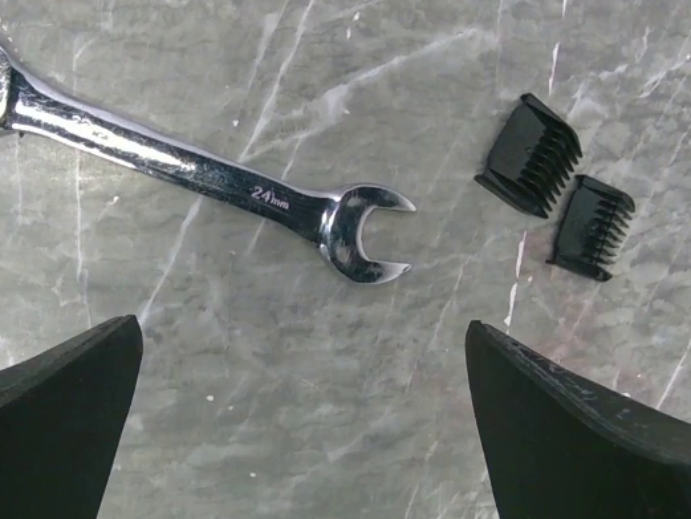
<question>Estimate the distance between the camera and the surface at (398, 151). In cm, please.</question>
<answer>27.8 centimeters</answer>
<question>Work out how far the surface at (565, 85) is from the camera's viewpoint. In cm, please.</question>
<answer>30.2 centimeters</answer>
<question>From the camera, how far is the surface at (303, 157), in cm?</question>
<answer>26.5 centimeters</answer>
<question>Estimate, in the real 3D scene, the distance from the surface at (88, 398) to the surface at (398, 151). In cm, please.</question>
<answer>19.8 centimeters</answer>
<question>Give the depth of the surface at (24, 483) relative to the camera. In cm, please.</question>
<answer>9.1 centimeters</answer>
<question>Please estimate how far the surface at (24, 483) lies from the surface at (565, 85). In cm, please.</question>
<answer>29.7 centimeters</answer>
